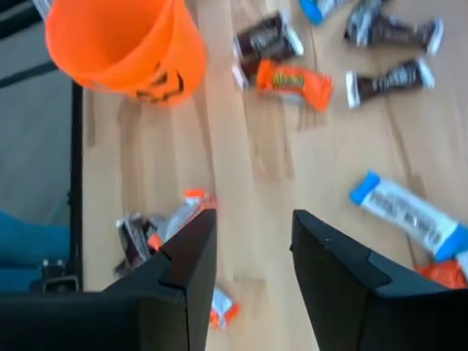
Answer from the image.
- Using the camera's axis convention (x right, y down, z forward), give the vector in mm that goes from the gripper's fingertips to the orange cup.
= (-147, -185, 298)
